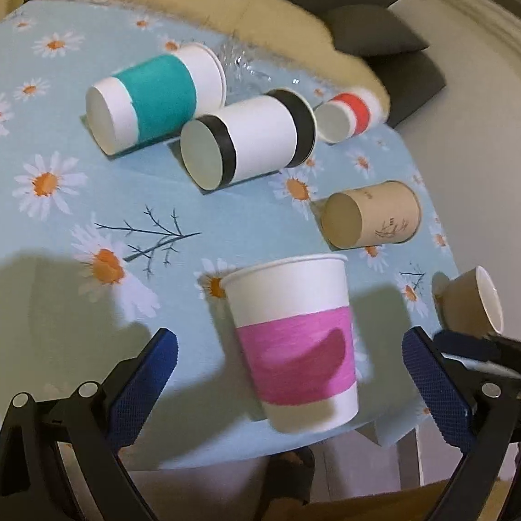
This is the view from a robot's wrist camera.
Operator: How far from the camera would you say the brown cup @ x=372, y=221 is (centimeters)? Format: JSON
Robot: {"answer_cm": 23.5}
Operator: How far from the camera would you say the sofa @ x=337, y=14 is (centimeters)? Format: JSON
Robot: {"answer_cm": 78.4}
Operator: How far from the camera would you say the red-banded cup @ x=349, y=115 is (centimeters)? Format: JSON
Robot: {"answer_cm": 31.1}
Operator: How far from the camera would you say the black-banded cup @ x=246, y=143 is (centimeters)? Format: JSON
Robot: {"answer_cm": 17.9}
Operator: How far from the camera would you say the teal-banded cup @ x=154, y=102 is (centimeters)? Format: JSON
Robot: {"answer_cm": 14.9}
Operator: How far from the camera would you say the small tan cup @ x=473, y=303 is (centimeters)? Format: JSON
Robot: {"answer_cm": 29.6}
